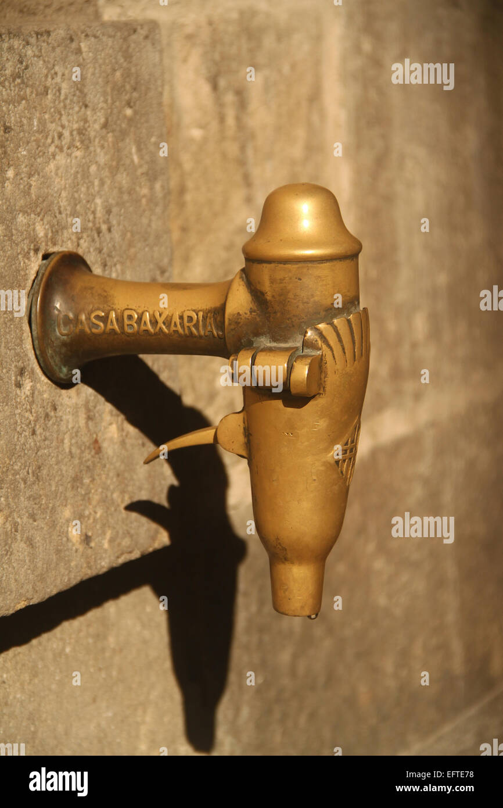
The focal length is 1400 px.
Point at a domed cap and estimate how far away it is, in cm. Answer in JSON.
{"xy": [301, 227], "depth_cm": 52.1}
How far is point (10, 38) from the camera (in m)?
0.562
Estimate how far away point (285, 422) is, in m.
0.534
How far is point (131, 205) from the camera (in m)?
0.641
